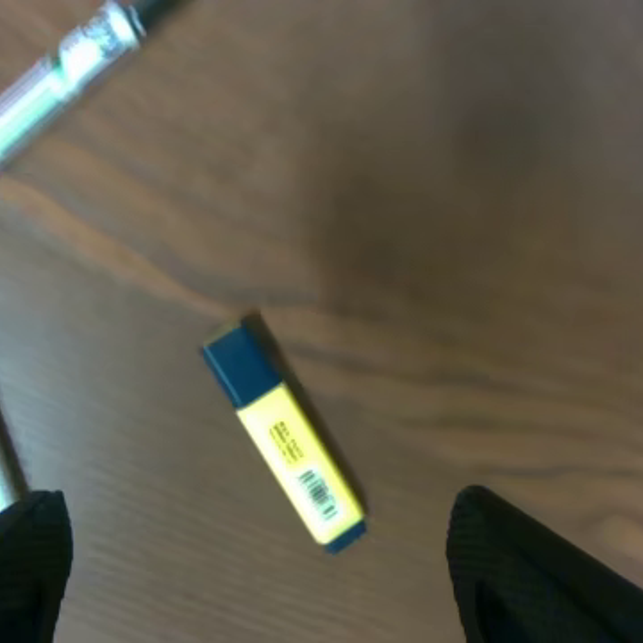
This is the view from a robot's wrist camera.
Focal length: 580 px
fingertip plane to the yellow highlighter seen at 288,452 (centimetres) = 13.9
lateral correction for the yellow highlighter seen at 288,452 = right
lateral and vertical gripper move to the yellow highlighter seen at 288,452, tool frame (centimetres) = right: 1.4, down: 9.0
